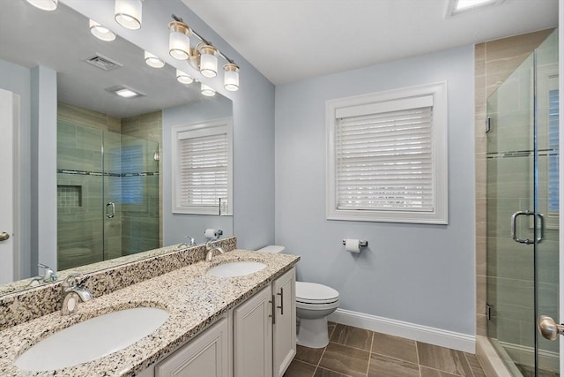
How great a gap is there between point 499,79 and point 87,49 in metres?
2.72

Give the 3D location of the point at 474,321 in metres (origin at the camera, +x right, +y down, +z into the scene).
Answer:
(1.55, 1.07, 2.06)

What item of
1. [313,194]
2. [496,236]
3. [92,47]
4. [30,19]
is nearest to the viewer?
[30,19]

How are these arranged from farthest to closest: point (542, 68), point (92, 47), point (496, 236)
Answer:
point (496, 236), point (542, 68), point (92, 47)

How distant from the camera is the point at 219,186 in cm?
199

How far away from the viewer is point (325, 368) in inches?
74.2

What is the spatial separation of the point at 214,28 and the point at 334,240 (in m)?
2.08

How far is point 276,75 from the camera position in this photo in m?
2.62

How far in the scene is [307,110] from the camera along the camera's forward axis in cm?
268

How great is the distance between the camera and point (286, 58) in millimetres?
2314

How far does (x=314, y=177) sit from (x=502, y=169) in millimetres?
1487

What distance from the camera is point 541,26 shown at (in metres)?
1.86

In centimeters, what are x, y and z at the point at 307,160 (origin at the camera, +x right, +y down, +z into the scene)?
(26, -29, 268)

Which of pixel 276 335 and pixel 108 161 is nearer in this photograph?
pixel 108 161

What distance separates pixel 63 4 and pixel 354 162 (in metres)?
2.22

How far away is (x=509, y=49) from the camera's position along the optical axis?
1.98 meters

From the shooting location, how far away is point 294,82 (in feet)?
9.03

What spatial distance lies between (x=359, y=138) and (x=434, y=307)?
5.31 ft

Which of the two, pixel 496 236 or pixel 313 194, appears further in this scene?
pixel 313 194

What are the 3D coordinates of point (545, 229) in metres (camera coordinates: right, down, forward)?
(1.46, 0.23, 1.42)

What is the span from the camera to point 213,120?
194cm

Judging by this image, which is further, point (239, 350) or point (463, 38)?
point (463, 38)

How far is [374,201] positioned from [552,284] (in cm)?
125
